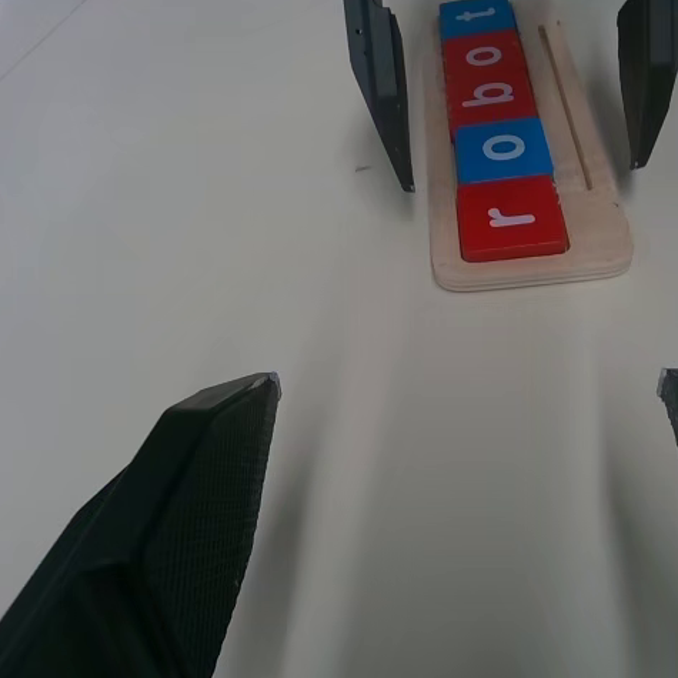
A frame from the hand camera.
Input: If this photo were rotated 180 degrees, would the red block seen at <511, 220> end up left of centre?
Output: yes
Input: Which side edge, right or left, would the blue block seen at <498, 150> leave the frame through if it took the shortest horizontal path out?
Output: right
